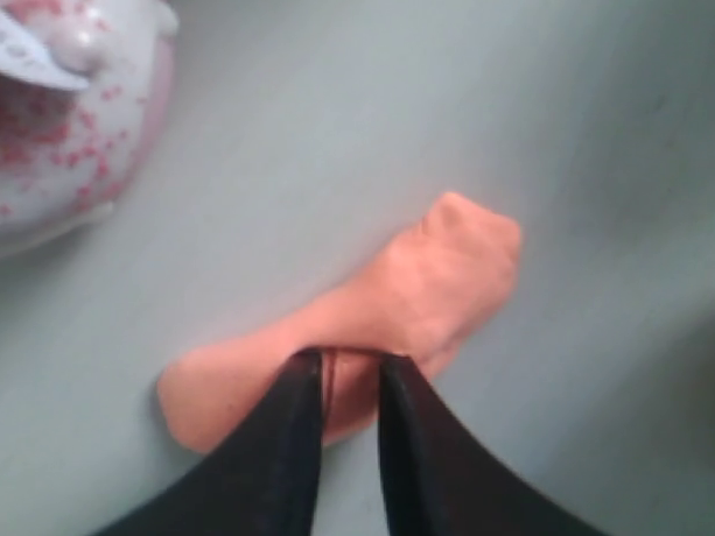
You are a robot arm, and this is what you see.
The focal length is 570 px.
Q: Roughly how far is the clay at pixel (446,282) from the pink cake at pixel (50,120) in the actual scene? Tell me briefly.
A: Around 3.2 in.
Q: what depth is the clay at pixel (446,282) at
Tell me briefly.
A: That's 4.9 in.
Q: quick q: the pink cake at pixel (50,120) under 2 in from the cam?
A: nope
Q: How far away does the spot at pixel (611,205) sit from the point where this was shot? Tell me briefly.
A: It's roughly 5.3 in from the lens.
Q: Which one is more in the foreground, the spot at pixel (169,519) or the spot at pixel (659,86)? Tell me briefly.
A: Closer: the spot at pixel (169,519)
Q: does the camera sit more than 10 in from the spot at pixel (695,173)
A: nope
